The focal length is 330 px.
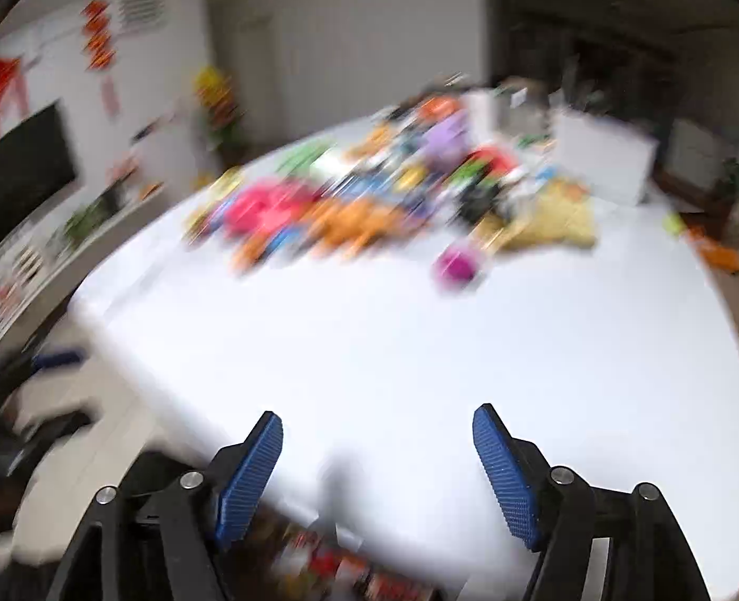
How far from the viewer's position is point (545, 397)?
0.510 ft

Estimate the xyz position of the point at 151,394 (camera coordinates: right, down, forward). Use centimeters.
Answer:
(-15.5, 6.2, 18.4)

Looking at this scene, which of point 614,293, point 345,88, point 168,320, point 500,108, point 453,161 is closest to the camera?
point 614,293

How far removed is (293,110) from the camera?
11.507ft

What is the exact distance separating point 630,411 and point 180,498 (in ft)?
0.709

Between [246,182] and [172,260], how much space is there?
0.757 ft

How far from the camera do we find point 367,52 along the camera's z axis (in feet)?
8.789

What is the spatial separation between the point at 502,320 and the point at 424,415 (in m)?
0.088

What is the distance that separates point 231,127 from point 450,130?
9.290 feet

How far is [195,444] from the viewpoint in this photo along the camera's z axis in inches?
6.14

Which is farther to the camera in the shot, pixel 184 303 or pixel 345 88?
pixel 345 88

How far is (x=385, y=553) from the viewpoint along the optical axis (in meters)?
0.107

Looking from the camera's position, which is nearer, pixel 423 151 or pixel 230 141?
pixel 423 151

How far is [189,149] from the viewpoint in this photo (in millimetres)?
2306

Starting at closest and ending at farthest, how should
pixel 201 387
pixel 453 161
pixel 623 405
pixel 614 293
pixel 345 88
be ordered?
pixel 623 405 < pixel 201 387 < pixel 614 293 < pixel 453 161 < pixel 345 88

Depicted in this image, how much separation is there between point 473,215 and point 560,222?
0.084 meters

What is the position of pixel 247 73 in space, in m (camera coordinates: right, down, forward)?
(-1.584, -3.004, 3.248)

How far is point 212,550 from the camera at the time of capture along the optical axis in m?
0.048

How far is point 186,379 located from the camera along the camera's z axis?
19.2cm

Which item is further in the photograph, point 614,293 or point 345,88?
point 345,88

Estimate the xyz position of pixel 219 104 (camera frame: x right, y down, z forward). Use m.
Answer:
(-1.300, -1.731, 2.227)

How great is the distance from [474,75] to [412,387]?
3.322m

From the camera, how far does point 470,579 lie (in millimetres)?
92
